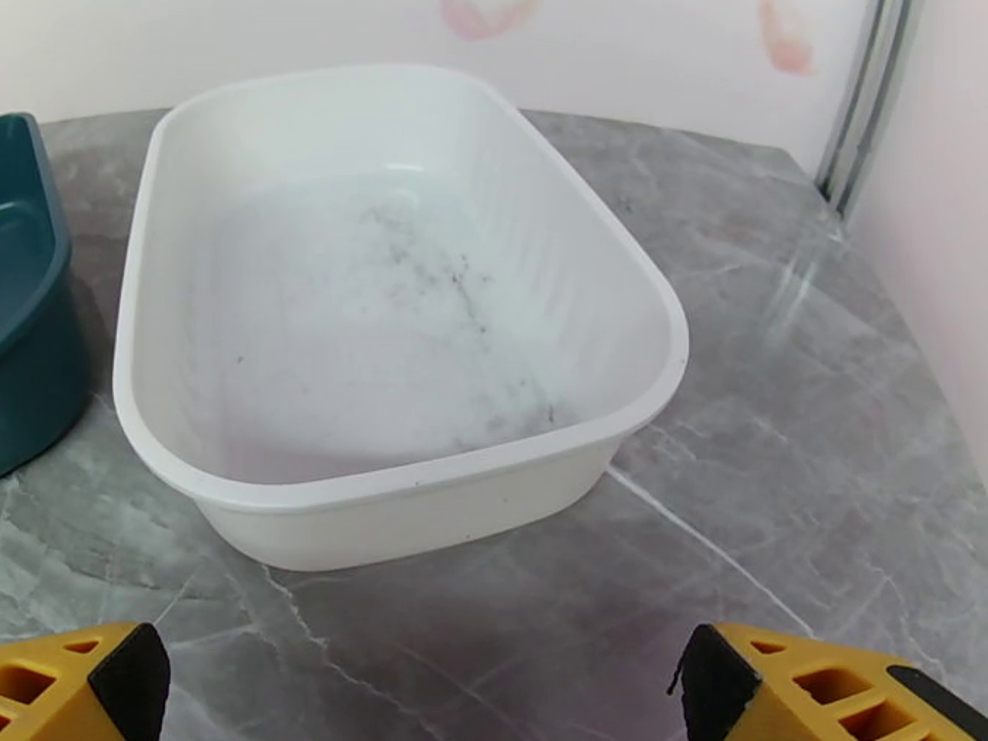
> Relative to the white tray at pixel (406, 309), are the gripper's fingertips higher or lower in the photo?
Lower
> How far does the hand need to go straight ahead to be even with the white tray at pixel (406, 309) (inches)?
About 7.2 in
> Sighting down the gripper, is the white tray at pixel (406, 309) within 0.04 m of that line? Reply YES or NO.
YES
